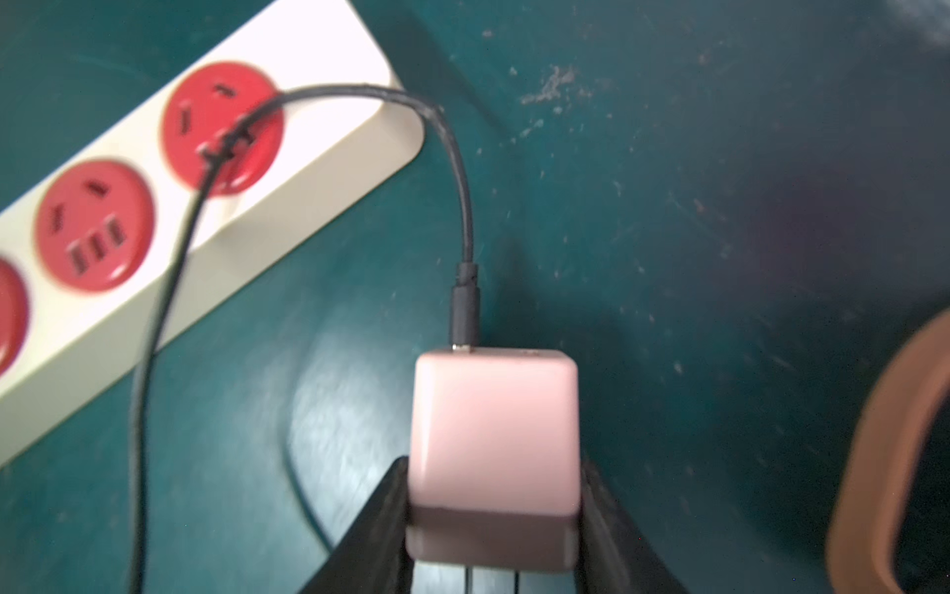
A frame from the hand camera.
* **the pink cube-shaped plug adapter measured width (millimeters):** 40
